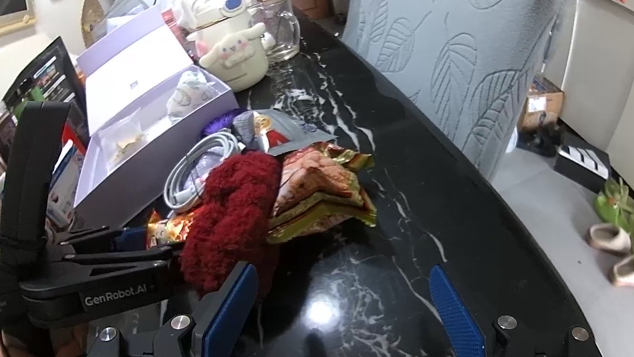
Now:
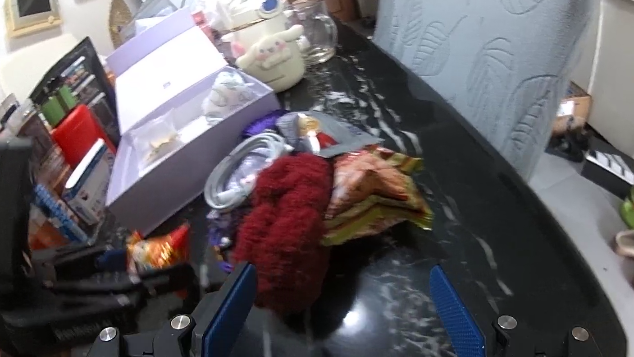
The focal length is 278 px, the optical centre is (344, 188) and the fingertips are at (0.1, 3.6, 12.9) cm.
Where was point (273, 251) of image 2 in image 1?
[217, 249]
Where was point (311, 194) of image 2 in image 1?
[256, 193]
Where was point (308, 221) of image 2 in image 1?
[251, 220]
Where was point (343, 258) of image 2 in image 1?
[294, 256]
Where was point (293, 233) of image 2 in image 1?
[236, 231]
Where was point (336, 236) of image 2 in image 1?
[282, 233]
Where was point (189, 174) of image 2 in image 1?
[152, 174]
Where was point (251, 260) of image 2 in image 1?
[197, 258]
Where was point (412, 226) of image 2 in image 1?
[360, 223]
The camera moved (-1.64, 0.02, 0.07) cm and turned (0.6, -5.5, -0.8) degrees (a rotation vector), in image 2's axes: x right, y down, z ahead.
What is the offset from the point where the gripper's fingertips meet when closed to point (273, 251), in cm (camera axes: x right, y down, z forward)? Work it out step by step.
Same point in image 1: (217, 249)
Lens distortion: too large to triangulate
Depth by eye ≈ 12.9 cm
Right of the camera = (x - centre x) * depth / focal length = (273 - 344) * 12.9 / 278 = -3.3 cm
Down from the camera = (y - centre y) * depth / focal length = (251 - 188) * 12.9 / 278 = 2.9 cm
From the fingertips = (right, down, depth) - fingertips = (-3.3, 2.9, 12.9) - (0.1, 3.6, 12.9) = (-3.4, -0.7, 0.0) cm
Between the fingers? maybe
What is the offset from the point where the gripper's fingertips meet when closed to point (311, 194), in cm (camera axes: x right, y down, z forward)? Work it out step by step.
Same point in image 1: (256, 193)
Lens distortion: too large to triangulate
Depth by eye ≈ 14.9 cm
Right of the camera = (x - centre x) * depth / focal length = (311 - 344) * 14.9 / 278 = -1.8 cm
Down from the camera = (y - centre y) * depth / focal length = (194 - 188) * 14.9 / 278 = 0.3 cm
From the fingertips = (right, down, depth) - fingertips = (-1.8, 0.3, 14.9) - (0.1, 3.6, 12.9) = (-1.9, -3.3, 2.0) cm
Between the fingers? no
